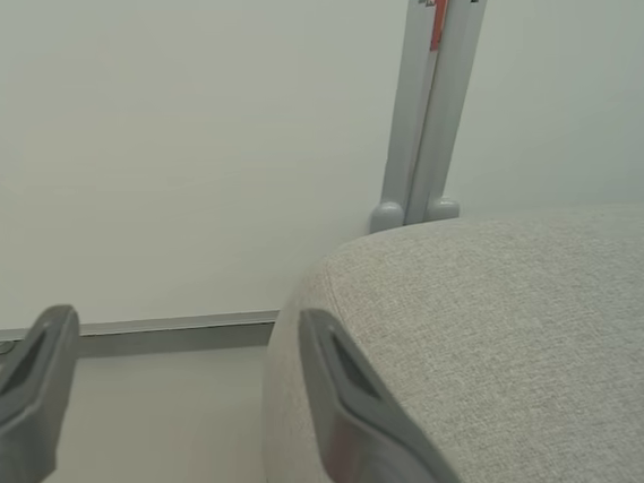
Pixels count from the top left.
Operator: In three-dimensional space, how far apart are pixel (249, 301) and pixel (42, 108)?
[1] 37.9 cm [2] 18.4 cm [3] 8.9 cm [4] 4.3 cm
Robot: [1]
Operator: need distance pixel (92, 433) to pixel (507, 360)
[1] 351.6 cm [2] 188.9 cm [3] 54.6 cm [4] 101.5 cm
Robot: [3]
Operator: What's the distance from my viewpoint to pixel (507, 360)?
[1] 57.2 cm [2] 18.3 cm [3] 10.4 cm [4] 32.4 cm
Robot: [4]
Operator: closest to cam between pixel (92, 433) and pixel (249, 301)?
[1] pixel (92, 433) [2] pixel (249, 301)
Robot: [1]
